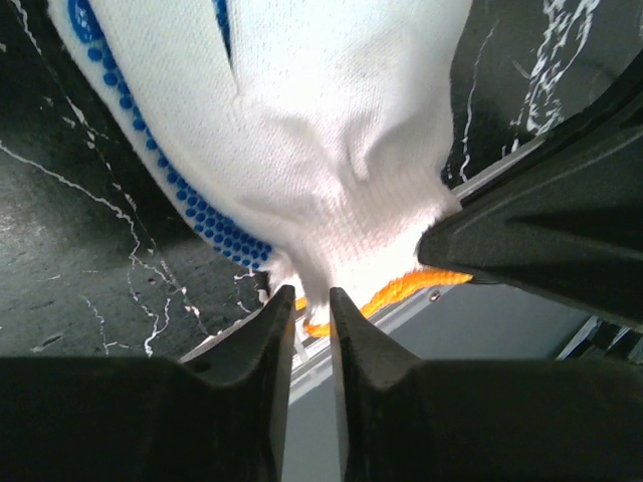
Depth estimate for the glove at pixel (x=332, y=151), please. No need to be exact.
0.15 meters
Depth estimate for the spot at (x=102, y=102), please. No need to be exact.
0.12 meters
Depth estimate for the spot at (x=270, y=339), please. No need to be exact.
0.09 meters
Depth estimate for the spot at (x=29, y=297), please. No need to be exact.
0.13 meters
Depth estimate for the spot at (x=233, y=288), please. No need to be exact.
0.18 meters
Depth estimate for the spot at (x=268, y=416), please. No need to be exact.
0.07 meters
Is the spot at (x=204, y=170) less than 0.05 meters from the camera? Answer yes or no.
no
